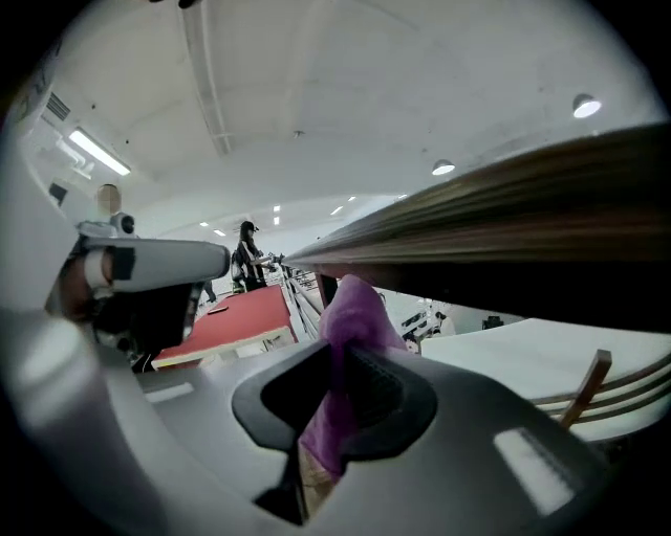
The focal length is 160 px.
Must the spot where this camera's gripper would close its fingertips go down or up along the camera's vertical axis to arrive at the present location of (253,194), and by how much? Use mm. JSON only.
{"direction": "up", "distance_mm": 1427}

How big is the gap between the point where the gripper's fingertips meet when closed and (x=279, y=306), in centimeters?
77.8

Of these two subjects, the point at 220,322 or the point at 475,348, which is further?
the point at 475,348

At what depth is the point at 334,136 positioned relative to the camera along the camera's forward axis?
2961mm

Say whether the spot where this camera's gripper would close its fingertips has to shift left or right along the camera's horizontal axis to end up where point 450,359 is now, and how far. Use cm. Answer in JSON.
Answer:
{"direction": "right", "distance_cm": 147.8}

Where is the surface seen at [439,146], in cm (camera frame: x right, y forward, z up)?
(282.8, 343.4, 334.6)

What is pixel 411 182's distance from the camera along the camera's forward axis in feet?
13.818

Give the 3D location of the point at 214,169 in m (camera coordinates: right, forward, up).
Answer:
(-2.448, 2.301, 1.829)

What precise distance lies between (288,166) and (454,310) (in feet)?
25.610

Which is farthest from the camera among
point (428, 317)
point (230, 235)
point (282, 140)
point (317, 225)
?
point (317, 225)

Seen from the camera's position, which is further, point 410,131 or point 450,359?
point 410,131

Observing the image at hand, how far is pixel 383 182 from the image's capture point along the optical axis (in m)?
3.859

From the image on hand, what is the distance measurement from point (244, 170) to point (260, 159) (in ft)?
1.221

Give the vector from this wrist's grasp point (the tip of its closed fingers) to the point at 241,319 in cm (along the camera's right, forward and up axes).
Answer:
(-47.8, 56.8, -22.6)

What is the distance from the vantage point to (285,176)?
9.526ft

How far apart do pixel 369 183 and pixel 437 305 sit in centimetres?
472.2

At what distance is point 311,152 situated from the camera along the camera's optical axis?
291.6 centimetres

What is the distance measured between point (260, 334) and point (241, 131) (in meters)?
3.401

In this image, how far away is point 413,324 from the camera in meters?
4.561

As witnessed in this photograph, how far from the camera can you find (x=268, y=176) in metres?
2.779

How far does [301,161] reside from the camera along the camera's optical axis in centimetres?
291.7

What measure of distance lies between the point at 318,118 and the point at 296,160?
3.102ft

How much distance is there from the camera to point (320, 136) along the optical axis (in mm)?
2844

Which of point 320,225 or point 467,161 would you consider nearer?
point 467,161

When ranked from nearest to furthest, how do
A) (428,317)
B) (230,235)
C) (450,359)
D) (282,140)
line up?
(450,359)
(282,140)
(428,317)
(230,235)

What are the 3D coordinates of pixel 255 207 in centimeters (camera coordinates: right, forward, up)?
(-170.3, 283.1, 110.6)

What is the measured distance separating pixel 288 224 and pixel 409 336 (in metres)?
7.317
